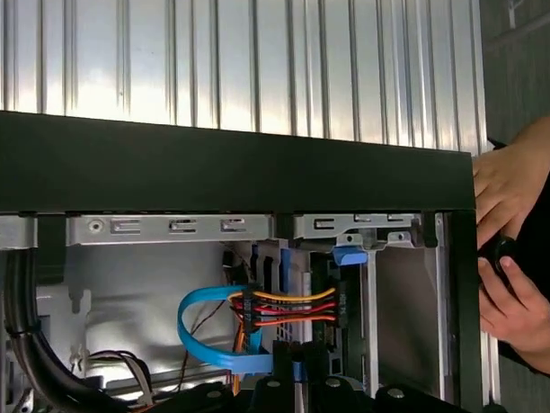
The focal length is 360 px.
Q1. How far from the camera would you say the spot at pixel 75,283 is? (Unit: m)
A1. 0.278 m

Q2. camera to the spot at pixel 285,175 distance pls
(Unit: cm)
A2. 16.4 cm

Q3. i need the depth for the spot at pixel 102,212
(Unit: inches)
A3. 5.4 in

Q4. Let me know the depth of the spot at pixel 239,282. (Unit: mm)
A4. 275 mm

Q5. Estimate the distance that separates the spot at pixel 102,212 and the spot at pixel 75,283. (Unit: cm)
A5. 17.7 cm

